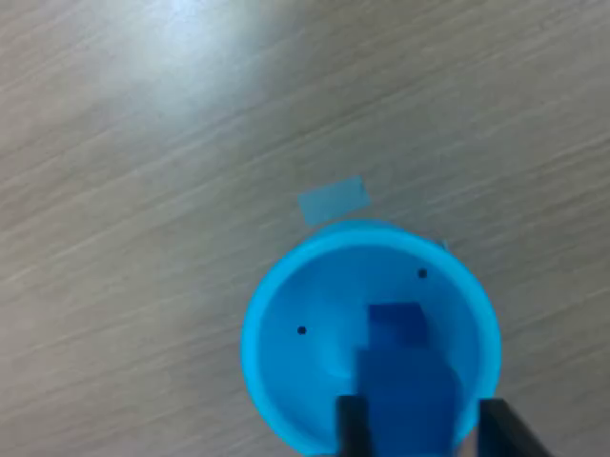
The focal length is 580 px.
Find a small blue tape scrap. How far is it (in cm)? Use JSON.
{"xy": [325, 204], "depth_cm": 28.9}
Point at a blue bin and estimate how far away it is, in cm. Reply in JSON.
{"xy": [306, 330], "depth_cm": 29.4}
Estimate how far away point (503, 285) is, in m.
0.293
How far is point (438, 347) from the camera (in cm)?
26.9
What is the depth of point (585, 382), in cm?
30.0
